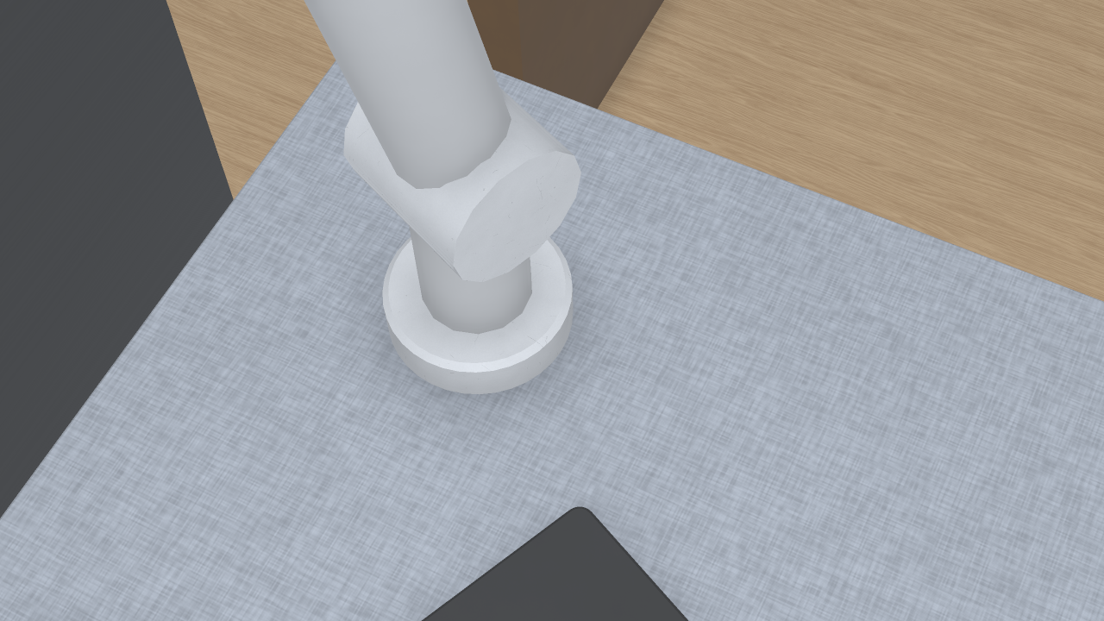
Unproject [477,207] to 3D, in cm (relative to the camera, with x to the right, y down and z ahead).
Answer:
(-3.7, -5.2, 81.2)

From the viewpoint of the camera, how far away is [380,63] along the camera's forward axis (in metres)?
0.717

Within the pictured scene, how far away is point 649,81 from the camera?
226.2 centimetres

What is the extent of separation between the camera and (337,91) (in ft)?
3.603

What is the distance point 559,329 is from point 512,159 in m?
0.171

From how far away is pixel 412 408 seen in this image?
0.970 metres

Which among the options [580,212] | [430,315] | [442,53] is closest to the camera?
[442,53]

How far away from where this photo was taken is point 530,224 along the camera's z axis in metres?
0.862

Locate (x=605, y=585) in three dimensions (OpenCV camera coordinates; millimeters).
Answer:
(30, 152, 896)

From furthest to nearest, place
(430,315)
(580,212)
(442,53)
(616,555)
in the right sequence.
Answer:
(580,212)
(430,315)
(616,555)
(442,53)

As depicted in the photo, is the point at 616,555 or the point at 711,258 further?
the point at 711,258

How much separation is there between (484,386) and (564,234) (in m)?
0.127

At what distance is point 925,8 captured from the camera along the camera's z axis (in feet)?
7.606

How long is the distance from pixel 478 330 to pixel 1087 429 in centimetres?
36.3

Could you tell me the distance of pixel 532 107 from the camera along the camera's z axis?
1087 millimetres

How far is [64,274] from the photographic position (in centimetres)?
127.5

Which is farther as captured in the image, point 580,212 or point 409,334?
point 580,212

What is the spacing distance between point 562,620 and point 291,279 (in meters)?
0.288

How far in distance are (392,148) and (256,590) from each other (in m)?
0.278

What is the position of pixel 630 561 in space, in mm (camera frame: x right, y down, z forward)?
(44, 140, 903)

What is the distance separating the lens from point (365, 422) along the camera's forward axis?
0.966m

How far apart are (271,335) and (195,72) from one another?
138.2cm

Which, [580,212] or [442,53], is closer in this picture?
[442,53]
